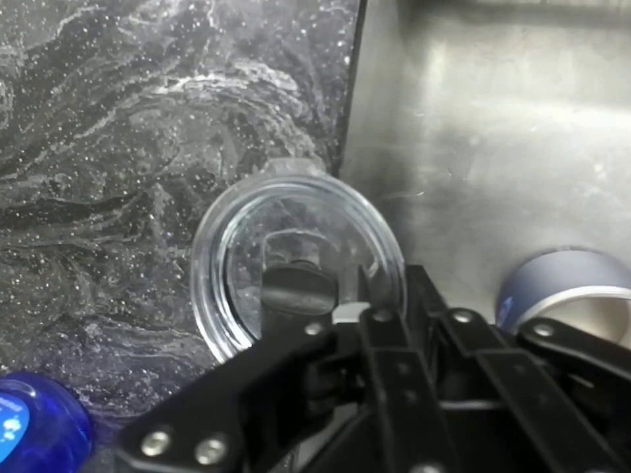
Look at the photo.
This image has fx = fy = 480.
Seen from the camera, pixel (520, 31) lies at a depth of 297 mm.
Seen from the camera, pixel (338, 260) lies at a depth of 199 mm.
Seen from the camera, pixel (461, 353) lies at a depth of 112 mm.
